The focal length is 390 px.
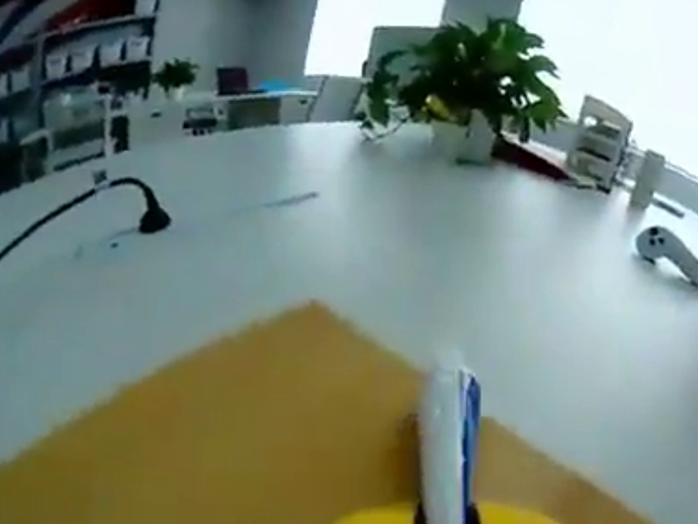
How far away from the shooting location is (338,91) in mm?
2426

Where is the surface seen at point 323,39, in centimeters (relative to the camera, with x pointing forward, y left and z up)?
(374.5, 38.6, 240.8)

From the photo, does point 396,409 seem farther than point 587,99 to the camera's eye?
No

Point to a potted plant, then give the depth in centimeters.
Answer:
(476, 77), 78.4 centimeters

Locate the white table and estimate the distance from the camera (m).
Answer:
(411, 253), 0.369 m

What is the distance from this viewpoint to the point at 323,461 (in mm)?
150

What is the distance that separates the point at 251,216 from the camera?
16.73 inches

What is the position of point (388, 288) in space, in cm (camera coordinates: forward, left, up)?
(30.8, -3.2, -2.1)

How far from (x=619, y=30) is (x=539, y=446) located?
103.96 inches

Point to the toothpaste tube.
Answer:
(446,458)

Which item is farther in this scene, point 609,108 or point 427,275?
point 609,108

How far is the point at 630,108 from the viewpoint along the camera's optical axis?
1.771 metres

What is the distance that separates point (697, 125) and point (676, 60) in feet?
1.389

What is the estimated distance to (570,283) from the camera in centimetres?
35.6

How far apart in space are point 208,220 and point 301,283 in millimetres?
172

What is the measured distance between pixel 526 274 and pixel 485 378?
0.587 feet

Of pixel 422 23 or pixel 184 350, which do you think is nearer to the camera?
pixel 184 350

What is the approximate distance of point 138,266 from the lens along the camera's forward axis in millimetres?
314

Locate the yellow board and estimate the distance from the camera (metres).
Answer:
(188, 513), 0.120 metres

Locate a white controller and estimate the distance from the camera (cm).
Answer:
(671,248), 43.8 cm

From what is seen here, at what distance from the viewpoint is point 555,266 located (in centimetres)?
39.0

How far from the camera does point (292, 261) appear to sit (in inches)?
13.23
